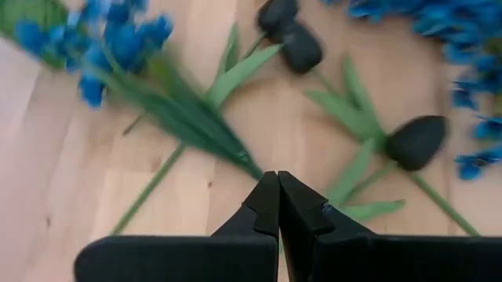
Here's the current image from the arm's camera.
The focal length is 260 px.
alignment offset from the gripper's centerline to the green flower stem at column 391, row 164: 104mm to the right, 33mm down.
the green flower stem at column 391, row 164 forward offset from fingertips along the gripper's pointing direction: 95mm.
